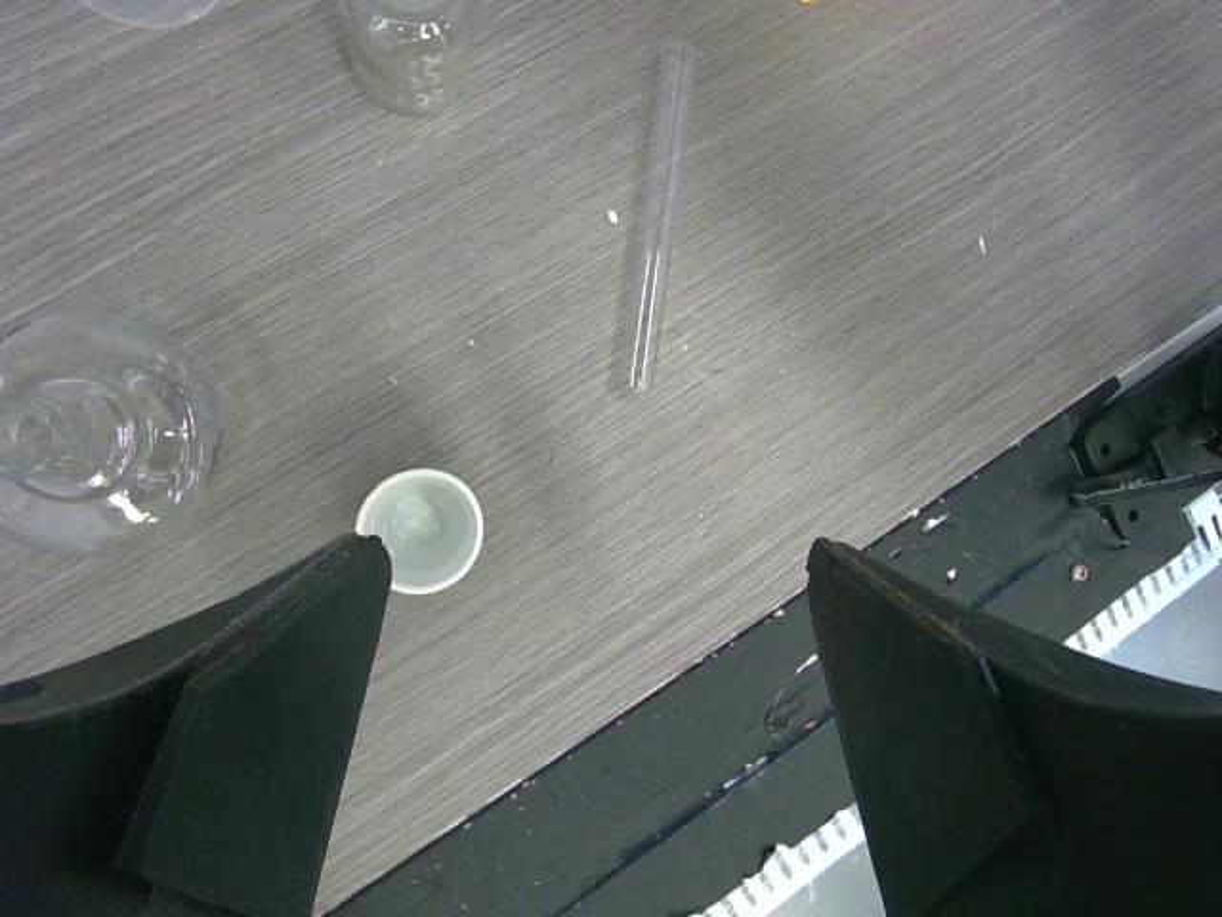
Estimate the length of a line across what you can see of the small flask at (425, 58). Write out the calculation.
Real size: about 4.1 cm
Edges: (352, 58), (468, 58)
Apparent size = 468 - 352 = 116 px
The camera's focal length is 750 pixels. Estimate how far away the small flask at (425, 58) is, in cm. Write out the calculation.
Depth = focal length * real size / apparent size = 750 * 4.1 / 116 = 26.5 cm
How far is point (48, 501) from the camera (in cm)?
22.2
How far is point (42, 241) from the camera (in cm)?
26.7
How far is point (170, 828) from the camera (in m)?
0.07
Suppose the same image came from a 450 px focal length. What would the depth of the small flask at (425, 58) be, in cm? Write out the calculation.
Depth = focal length * real size / apparent size = 450 * 4.1 / 116 = 15.9 cm
